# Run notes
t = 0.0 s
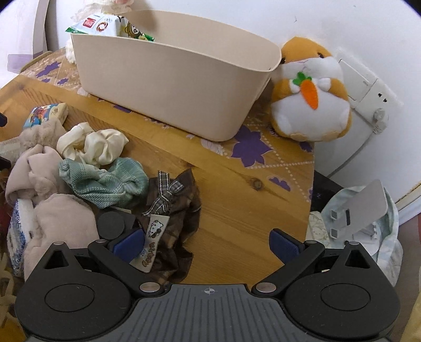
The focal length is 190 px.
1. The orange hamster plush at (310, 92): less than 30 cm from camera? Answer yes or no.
yes
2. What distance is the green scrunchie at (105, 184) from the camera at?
approximately 14.1 cm
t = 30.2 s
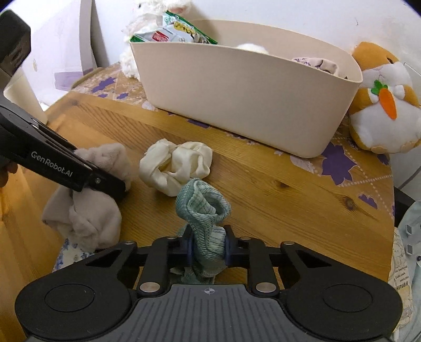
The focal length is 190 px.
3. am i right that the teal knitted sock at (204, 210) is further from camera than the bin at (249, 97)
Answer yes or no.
no
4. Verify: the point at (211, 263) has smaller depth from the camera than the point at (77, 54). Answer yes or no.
yes
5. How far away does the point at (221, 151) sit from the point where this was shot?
approximately 22.9 cm
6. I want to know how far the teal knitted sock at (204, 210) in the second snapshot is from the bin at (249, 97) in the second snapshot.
approximately 12.9 cm
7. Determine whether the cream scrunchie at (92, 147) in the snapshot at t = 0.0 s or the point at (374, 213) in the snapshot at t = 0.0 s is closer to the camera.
the cream scrunchie at (92, 147) in the snapshot at t = 0.0 s
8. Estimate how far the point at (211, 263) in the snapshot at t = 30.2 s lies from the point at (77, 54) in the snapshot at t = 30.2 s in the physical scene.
approximately 71.9 cm
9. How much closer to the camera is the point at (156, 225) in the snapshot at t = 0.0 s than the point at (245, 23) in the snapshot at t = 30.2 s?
11.8 cm
